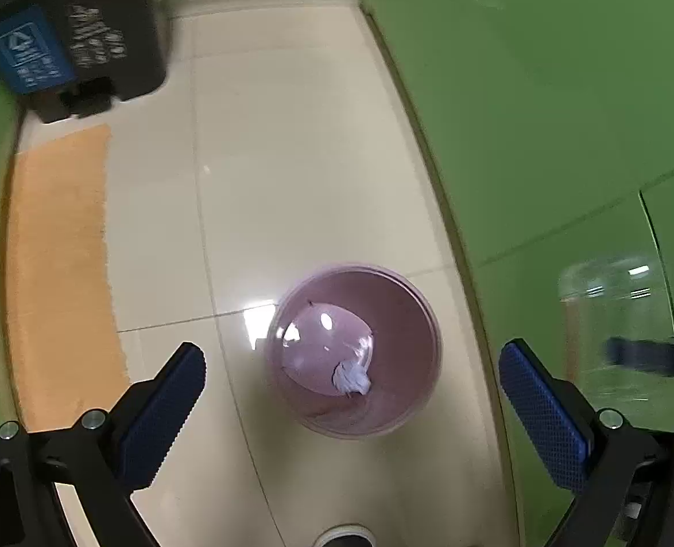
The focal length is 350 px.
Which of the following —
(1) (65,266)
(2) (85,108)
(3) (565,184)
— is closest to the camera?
(3) (565,184)

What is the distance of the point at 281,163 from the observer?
64.8 cm

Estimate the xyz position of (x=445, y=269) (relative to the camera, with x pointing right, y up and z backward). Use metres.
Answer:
(0.212, 0.006, -0.667)

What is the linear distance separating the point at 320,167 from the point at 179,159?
0.915 feet

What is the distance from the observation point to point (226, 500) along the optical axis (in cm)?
50.5

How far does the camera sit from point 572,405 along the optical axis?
0.07 metres

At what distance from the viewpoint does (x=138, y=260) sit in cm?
56.0

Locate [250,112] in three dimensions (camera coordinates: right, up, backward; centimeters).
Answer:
(-18.2, 32.9, -65.8)

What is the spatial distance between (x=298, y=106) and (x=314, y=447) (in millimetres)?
662

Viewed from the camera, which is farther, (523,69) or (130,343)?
(130,343)

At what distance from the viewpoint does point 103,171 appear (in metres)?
0.57

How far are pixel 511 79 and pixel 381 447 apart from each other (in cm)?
63.1

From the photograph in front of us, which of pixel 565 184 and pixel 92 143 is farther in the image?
pixel 92 143

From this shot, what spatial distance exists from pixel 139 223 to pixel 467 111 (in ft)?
2.01

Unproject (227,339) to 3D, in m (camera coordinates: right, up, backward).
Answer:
(-0.183, -0.112, -0.568)

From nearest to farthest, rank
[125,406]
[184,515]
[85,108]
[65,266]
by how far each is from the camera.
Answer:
[125,406], [184,515], [65,266], [85,108]

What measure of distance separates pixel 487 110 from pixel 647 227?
0.31 meters

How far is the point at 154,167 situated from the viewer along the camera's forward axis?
1.963ft

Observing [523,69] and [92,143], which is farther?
[92,143]

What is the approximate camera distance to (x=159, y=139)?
611mm

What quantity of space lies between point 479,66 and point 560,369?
479mm

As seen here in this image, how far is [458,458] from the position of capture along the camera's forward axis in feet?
1.95

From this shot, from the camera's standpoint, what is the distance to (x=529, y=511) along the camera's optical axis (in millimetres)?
518
